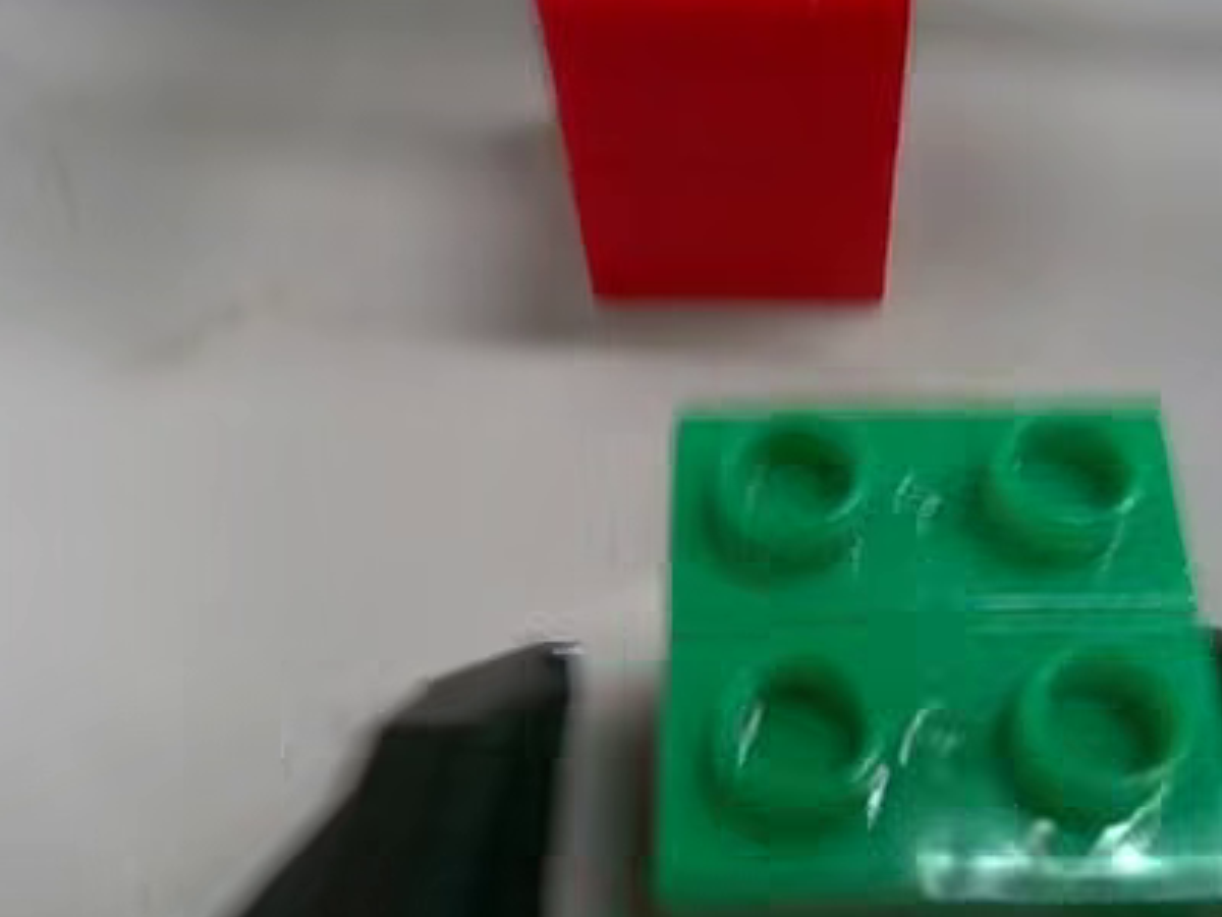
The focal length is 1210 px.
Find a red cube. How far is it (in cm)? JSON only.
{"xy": [725, 16], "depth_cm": 10.0}
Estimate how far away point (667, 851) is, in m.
0.07
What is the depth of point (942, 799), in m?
0.07
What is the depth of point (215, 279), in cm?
13.2
